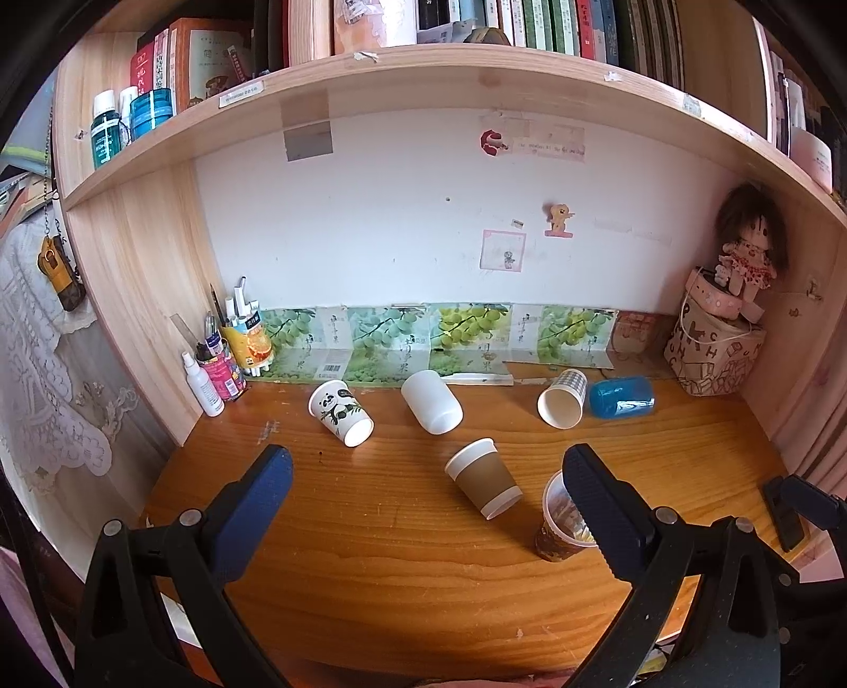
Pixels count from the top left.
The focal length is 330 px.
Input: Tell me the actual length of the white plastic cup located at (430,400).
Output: 4.0 inches
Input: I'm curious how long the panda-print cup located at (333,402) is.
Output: 4.1 inches
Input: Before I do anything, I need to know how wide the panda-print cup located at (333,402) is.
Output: 2.3 inches
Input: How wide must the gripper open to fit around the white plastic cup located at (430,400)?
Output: 2.5 inches
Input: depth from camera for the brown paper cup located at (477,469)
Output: 14.1 inches
